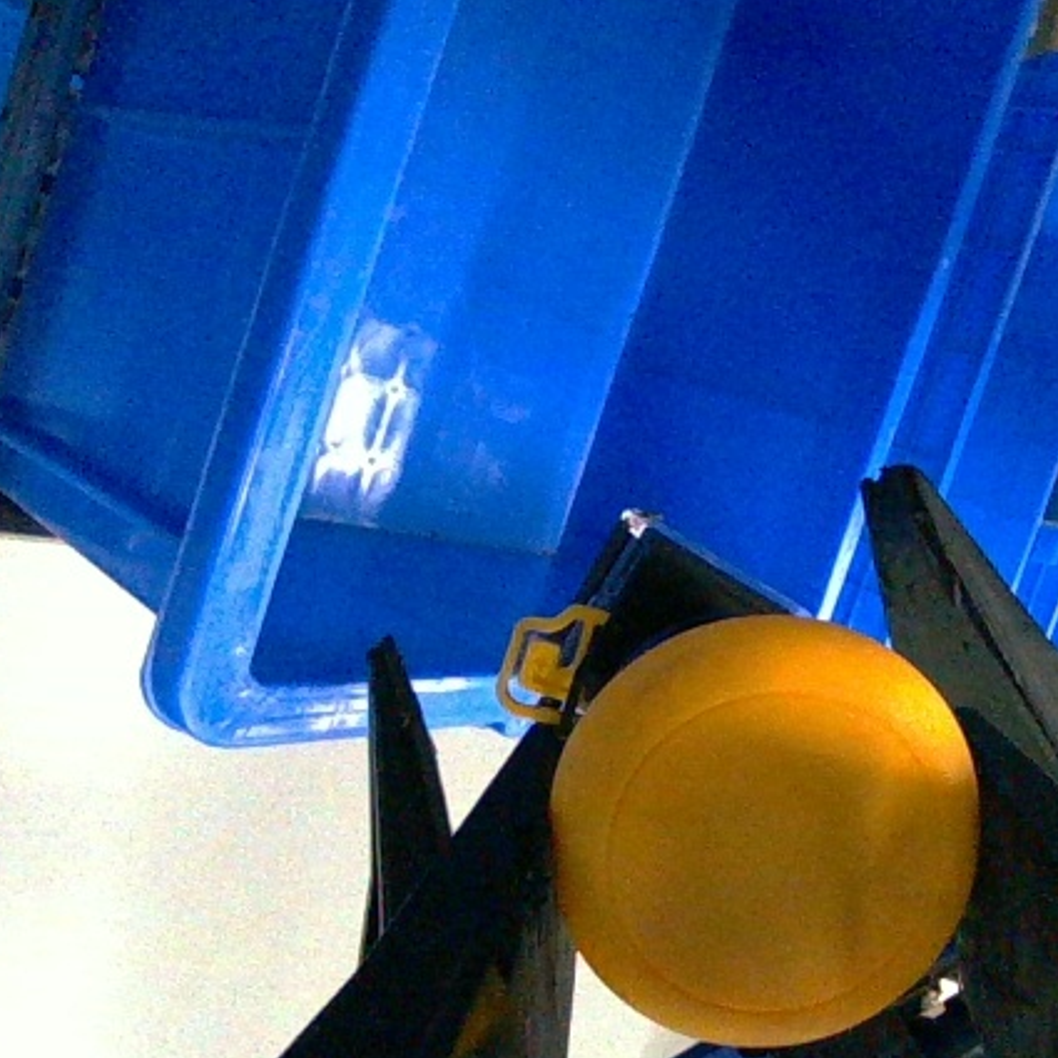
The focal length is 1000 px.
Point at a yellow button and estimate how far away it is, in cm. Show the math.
Position in the image: (765, 820)
Edges: (765, 616), (765, 1046)
Span in pixels = 1046 - 616 = 430 px
Actual span ≈ 3.5 cm
Depth = focal length · actual span / span in pixels = 1000 · 3.5 / 430 = 8.1 cm
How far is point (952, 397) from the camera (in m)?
0.621
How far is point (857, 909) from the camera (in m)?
0.081
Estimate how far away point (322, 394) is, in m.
0.211
